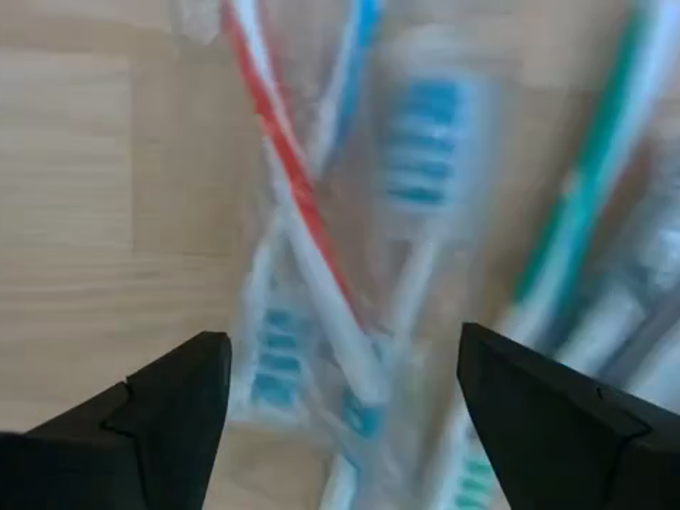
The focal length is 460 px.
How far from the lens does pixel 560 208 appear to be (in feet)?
0.384

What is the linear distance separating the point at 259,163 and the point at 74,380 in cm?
8.2

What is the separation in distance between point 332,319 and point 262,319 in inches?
0.74

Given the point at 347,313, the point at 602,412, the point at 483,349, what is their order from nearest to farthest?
the point at 602,412
the point at 483,349
the point at 347,313

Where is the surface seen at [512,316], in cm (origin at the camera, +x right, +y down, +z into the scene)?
(4.3, 1.6, 11.9)

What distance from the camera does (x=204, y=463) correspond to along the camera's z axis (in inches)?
3.30

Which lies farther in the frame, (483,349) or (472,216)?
(472,216)

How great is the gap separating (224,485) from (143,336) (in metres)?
0.053

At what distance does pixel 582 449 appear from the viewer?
6.8 centimetres

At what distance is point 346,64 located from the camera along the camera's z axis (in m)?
0.109

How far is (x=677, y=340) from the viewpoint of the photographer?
120 millimetres

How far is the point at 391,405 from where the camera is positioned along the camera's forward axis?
0.126 m

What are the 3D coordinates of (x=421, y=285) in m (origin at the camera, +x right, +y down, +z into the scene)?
(0.020, 0.008, 0.119)

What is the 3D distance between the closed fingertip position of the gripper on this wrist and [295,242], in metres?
0.026

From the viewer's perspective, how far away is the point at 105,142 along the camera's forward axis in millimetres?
109

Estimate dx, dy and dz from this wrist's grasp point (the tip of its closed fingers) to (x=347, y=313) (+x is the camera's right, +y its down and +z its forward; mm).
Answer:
(1, -5, 7)

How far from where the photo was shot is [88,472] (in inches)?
1.82

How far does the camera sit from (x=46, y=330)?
120mm

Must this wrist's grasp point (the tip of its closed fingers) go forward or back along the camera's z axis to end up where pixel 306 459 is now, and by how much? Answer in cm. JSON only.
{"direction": "forward", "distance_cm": 2.3}

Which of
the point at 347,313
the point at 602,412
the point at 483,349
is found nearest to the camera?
the point at 602,412

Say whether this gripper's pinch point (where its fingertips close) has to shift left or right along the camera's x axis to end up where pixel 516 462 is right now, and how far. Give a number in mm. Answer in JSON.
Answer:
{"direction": "right", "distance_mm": 31}

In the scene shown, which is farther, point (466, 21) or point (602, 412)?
point (466, 21)

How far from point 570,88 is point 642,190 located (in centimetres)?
3.2

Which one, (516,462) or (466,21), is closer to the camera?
(516,462)

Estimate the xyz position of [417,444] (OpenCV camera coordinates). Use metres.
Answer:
(0.021, 0.054, 0.131)

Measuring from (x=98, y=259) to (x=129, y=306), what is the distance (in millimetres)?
15

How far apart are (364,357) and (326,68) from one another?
0.073 metres
